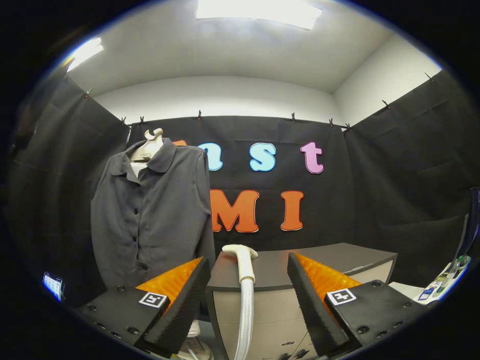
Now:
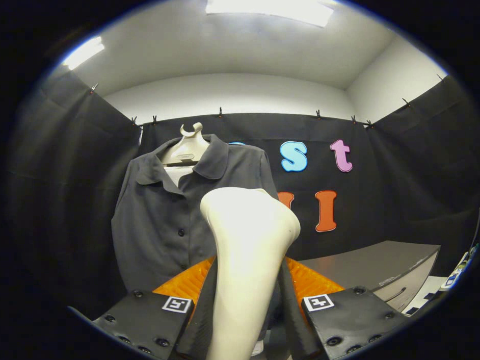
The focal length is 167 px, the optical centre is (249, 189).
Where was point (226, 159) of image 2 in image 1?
[172, 157]
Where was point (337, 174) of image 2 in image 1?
[306, 175]
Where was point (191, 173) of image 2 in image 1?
[146, 167]
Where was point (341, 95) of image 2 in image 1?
[326, 99]
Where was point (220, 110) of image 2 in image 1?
[200, 113]
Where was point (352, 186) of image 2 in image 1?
[322, 188]
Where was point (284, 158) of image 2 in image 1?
[252, 159]
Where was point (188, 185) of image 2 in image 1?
[143, 176]
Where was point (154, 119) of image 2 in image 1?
[141, 119]
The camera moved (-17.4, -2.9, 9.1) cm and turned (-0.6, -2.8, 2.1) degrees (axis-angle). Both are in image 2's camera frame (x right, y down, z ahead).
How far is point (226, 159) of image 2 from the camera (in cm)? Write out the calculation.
Match in image 1: (172, 157)
Lens distortion: too large to triangulate
Estimated depth ≈ 41.9 cm
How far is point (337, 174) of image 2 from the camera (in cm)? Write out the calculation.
Match in image 1: (306, 175)
Lens distortion: too large to triangulate
Estimated depth ≈ 115.9 cm
